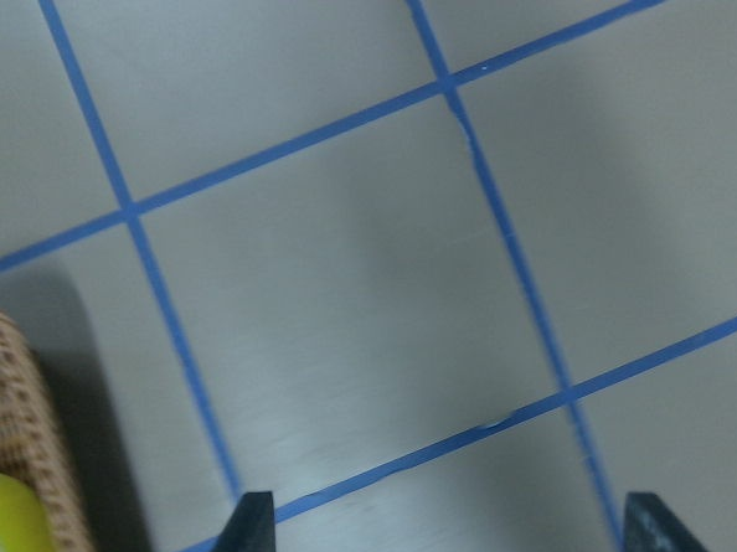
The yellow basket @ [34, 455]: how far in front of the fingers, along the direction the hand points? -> 184 millimeters
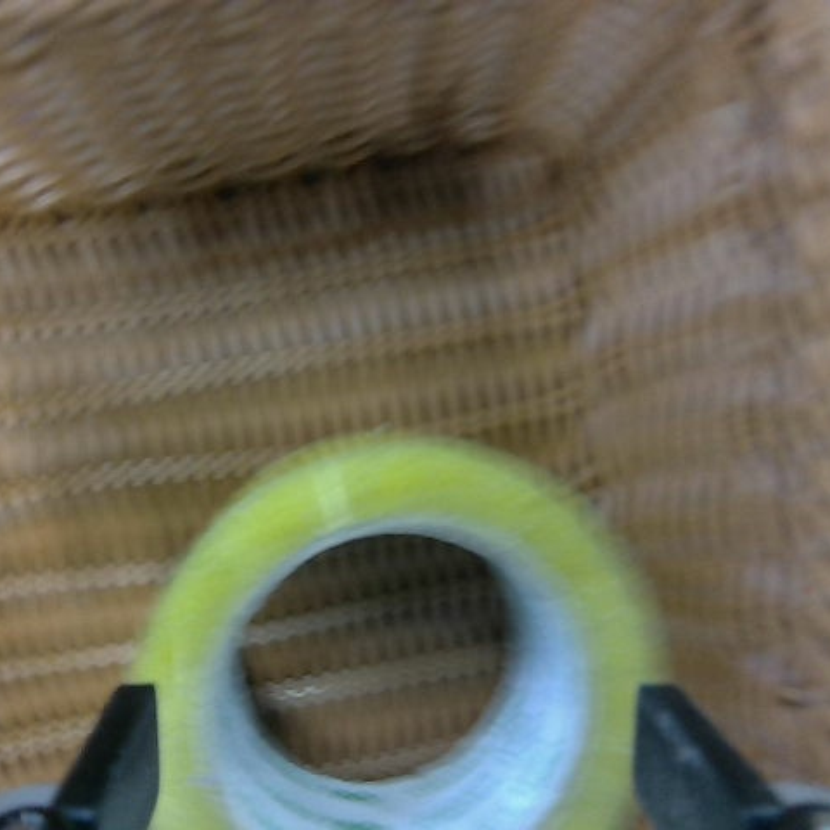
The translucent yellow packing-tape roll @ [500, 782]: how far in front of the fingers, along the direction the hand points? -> 43 millimeters
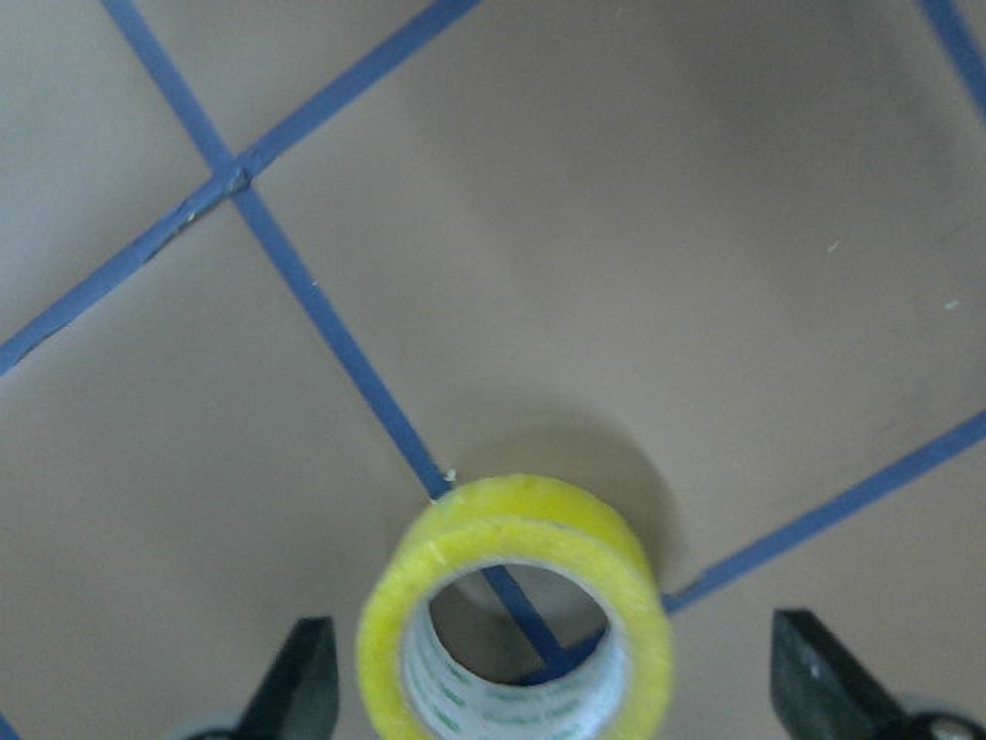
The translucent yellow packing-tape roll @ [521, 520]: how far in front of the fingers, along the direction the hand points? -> 81 millimeters
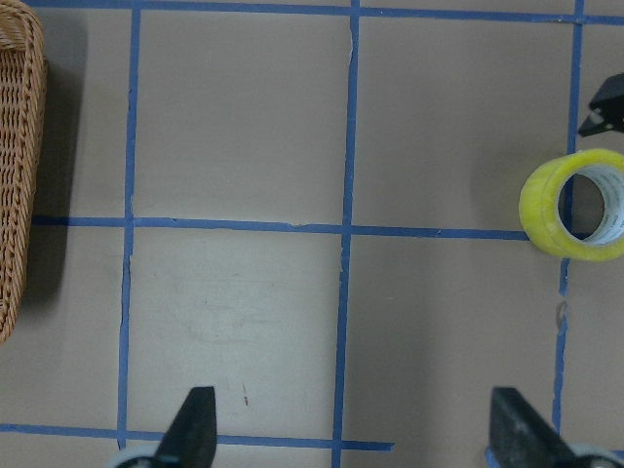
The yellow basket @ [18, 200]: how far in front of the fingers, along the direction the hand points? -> 286 millimeters
